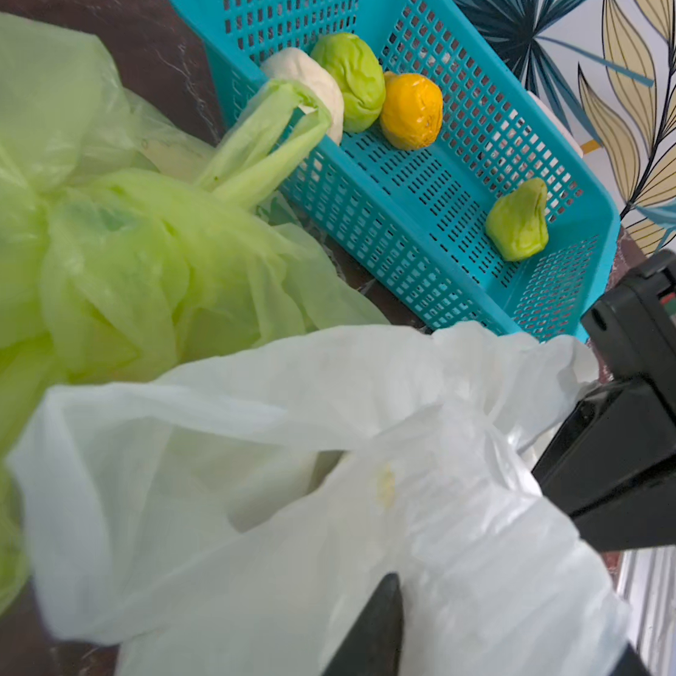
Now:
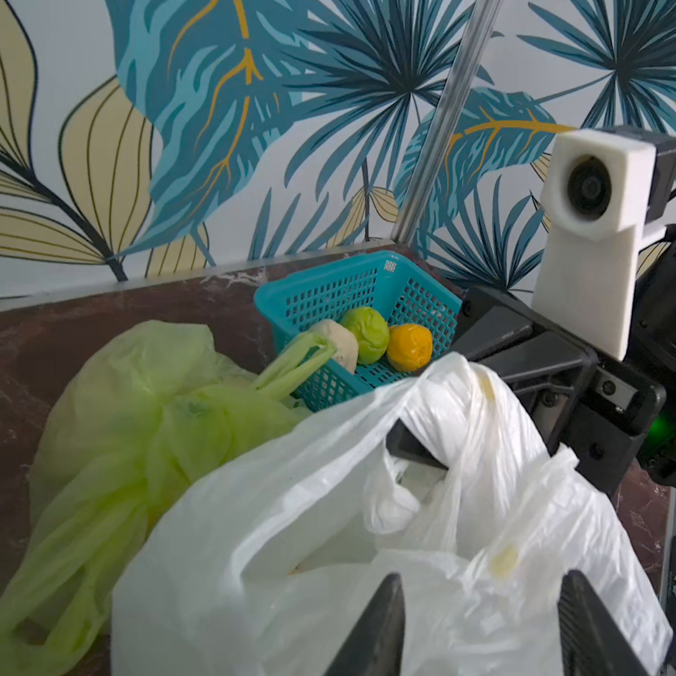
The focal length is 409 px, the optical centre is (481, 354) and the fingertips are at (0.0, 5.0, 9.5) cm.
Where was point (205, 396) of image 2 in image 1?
[126, 196]
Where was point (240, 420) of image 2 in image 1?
[198, 245]
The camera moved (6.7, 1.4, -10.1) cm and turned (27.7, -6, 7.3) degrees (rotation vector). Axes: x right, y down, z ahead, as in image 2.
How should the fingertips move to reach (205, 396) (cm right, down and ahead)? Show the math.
In image 1: (126, 196)
Lens distortion: small, but non-square pixels can throw off triangulation
Depth ≈ 26.8 cm
Right of the camera ≈ -18.1 cm
Down from the camera ≈ 2.6 cm
Offset = (right, down, depth) − fingertips = (-18.1, 2.6, 26.8) − (0.0, 5.0, 9.5) = (-18.1, -2.4, 17.3) cm
Between the fingers? no
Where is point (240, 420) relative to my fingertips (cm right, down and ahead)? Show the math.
In image 1: (198, 245)
Lens distortion: small, but non-square pixels can throw off triangulation
Depth ≈ 27.0 cm
Right of the camera ≈ -15.9 cm
Down from the camera ≈ 4.1 cm
Offset = (right, down, depth) − fingertips = (-15.9, 4.1, 27.0) − (0.0, 5.0, 9.5) = (-15.9, -0.9, 17.5) cm
Between the fingers? no
